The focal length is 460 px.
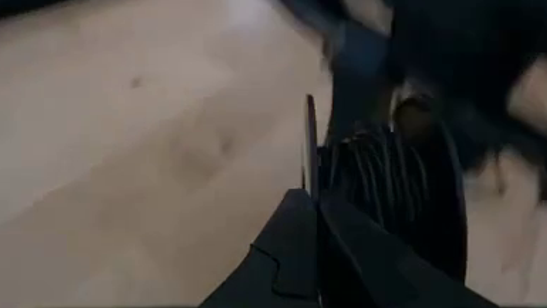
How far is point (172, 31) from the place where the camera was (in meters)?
0.332

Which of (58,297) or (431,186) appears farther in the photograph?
(58,297)

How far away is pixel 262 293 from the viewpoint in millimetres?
62

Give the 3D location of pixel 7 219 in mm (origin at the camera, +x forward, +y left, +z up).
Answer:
(200, 115, -28)

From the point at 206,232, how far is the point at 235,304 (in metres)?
0.172

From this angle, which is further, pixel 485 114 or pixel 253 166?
pixel 253 166

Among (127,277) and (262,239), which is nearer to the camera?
(262,239)

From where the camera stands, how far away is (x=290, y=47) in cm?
36.8

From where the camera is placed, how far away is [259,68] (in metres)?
0.334

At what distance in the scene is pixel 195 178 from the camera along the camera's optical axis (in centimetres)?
24.6

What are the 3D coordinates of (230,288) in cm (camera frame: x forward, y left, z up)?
(6.3, 0.6, -1.8)

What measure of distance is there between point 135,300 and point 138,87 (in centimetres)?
13.8

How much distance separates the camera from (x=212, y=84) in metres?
0.305

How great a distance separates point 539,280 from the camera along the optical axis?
0.271 m

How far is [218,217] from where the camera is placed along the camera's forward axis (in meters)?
0.233

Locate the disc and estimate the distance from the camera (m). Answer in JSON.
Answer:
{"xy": [392, 195], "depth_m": 0.126}

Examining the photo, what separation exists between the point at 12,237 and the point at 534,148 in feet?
0.699

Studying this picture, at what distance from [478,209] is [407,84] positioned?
15.0 centimetres
